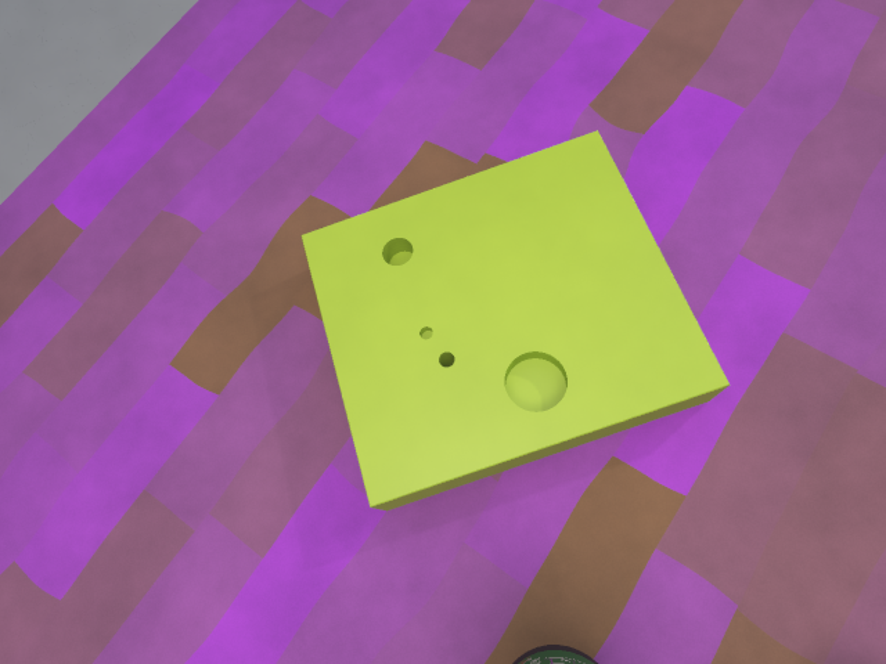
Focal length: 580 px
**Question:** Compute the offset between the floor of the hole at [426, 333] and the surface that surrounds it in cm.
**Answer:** 0.6

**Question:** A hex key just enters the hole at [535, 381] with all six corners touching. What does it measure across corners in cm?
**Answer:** 3.0

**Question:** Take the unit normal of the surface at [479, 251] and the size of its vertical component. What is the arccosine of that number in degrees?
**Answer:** 0

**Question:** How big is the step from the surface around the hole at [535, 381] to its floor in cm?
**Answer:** 1.2

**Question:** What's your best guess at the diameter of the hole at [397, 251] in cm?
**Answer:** 1.7

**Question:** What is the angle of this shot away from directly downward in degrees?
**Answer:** 21

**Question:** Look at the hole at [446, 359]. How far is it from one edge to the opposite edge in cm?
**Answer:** 0.8

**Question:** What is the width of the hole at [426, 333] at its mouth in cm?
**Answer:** 0.7

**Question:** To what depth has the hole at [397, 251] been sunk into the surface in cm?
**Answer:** 1.6

